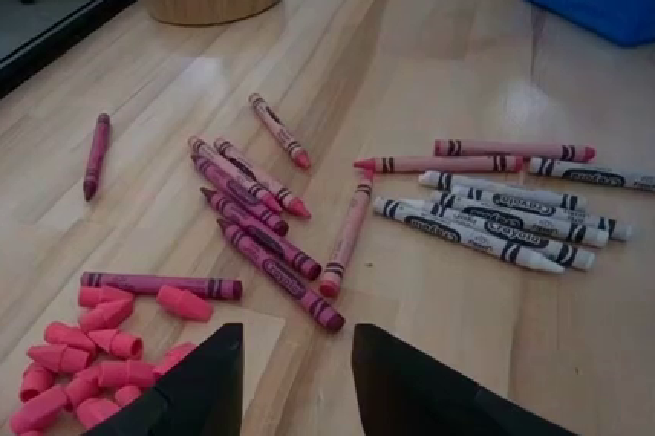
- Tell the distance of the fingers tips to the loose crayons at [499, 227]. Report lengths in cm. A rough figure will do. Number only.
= 17
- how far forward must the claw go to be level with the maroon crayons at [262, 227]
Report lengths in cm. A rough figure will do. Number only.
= 15
